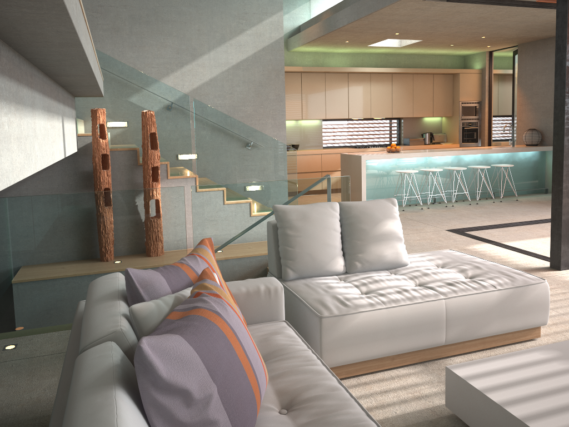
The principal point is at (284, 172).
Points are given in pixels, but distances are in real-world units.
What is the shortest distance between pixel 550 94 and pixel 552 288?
6.46 metres

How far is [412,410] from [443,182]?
6777mm

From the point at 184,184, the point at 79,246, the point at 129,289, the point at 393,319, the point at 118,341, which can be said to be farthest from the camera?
the point at 184,184

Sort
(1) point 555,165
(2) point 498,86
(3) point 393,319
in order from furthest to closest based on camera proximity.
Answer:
1. (2) point 498,86
2. (1) point 555,165
3. (3) point 393,319

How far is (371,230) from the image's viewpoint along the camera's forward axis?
3411 mm

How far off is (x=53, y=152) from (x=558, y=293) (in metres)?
3.98

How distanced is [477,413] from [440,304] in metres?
0.76

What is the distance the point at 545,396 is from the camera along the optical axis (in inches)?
81.3

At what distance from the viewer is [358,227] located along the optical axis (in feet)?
11.2

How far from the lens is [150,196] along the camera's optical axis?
3.62 m

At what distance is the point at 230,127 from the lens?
19.4 feet

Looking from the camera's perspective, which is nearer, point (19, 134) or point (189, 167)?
point (19, 134)

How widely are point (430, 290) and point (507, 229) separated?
4048 millimetres

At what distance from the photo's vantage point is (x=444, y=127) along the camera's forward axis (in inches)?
452

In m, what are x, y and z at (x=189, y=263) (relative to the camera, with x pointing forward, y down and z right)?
(2.22, 0.41, -0.43)

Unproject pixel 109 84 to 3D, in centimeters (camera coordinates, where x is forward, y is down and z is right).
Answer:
(544, -97, -194)

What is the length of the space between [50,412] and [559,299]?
361cm

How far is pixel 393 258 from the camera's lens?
11.2 ft

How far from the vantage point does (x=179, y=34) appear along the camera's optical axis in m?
6.93

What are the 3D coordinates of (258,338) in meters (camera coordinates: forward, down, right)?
(2.34, 0.79, -0.12)

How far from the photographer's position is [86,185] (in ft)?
17.6

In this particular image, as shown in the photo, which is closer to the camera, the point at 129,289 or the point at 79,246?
the point at 129,289

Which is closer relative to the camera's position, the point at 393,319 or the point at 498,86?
the point at 393,319
